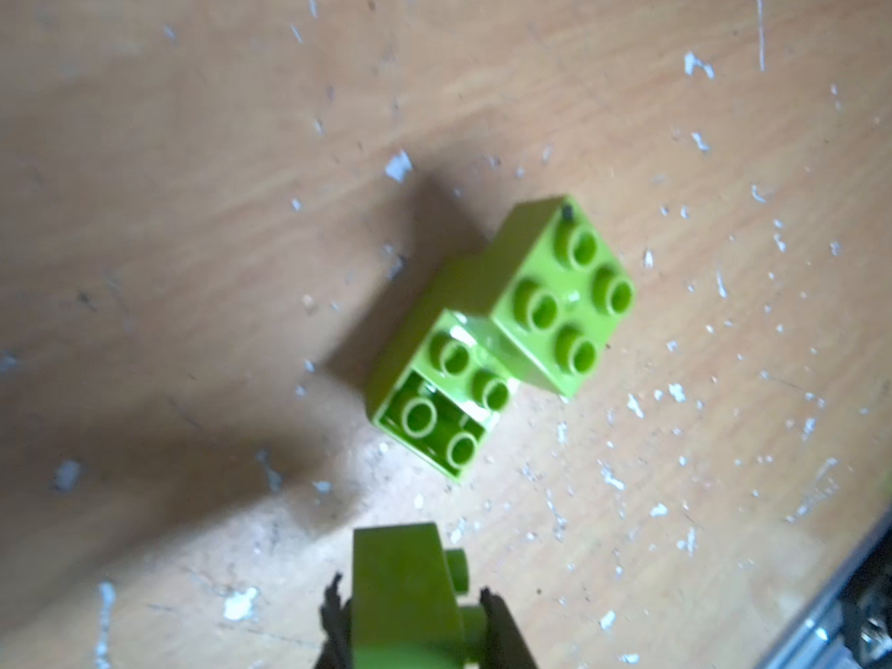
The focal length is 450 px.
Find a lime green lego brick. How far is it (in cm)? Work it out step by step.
Location: (410, 620)
Edges: (351, 641), (467, 638)
Size in pixels = √((467 − 351)² + (641 − 638)²) = 116 px
Actual size ≈ 1.9 cm
Depth = focal length × actual size ÷ size in pixels = 450 × 1.9 ÷ 116 = 7.4 cm
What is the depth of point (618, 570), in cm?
19.1
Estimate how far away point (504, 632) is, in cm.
8.1
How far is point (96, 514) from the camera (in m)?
0.103
